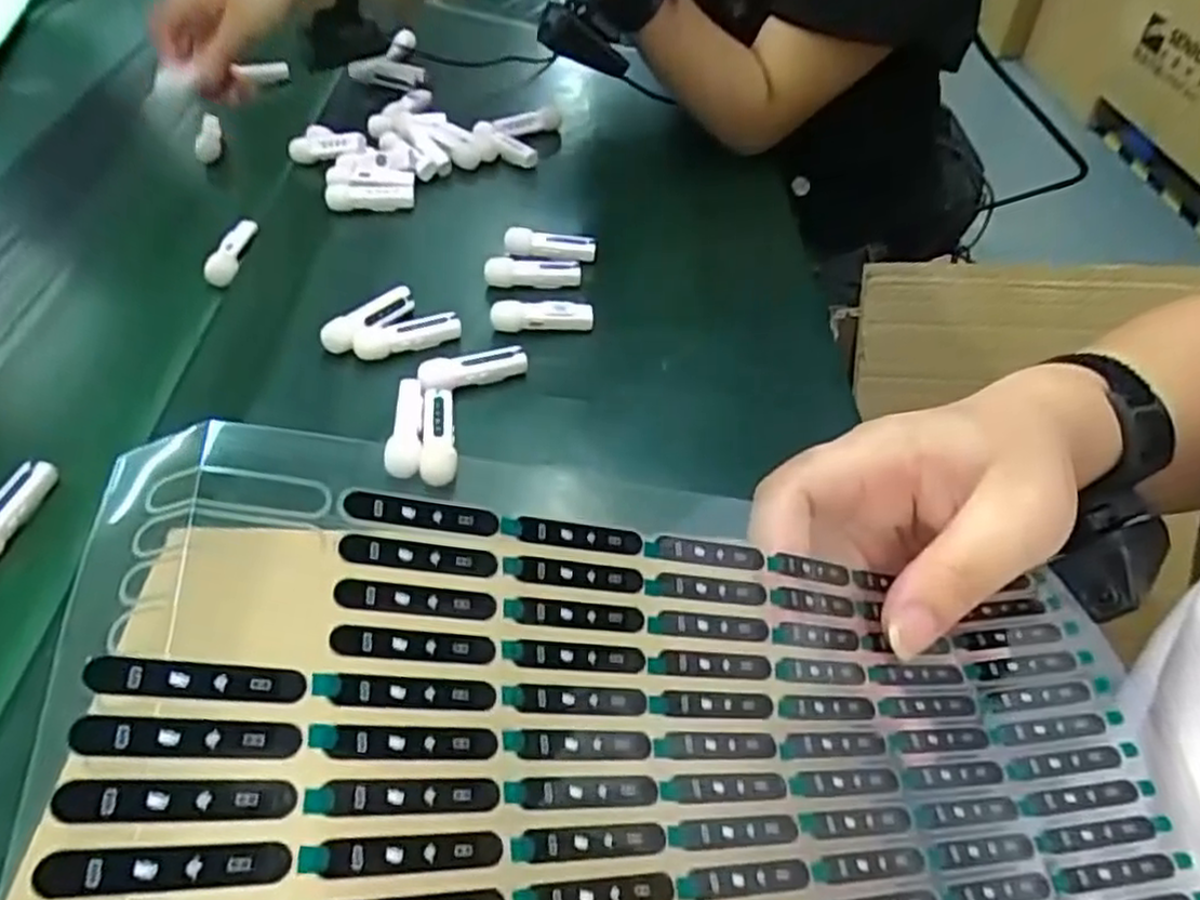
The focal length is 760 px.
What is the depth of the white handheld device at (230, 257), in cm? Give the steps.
Edge pixels: (247, 219), (213, 286)
Physical span: about 5.4 cm
Span in pixels = sqrt((247 - 213)^2 + (286 - 219)^2) = 75 px
Distance from the camera = focal length * physical span / span in pixels = 760 * 5.4 / 75 = 54.7 cm
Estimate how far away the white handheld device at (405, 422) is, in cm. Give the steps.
Edge pixels: (412, 377), (399, 478)
Physical span: about 5.7 cm
Span in pixels = sqrt((412 - 399)^2 + (478 - 377)^2) = 102 px
Distance from the camera = focal length * physical span / span in pixels = 760 * 5.7 / 102 = 42.5 cm
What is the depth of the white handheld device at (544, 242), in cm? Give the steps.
Edge pixels: (503, 240), (596, 250)
Physical span: about 6.7 cm
Span in pixels = sqrt((596 - 503)^2 + (250 - 240)^2) = 94 px
Distance from the camera = focal length * physical span / span in pixels = 760 * 6.7 / 94 = 54.2 cm
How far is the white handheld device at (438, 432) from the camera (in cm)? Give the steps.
Edge pixels: (438, 389), (438, 487)
Physical span: about 5.4 cm
Span in pixels = 487 - 389 = 98 px
Distance from the camera = focal length * physical span / span in pixels = 760 * 5.4 / 98 = 41.9 cm
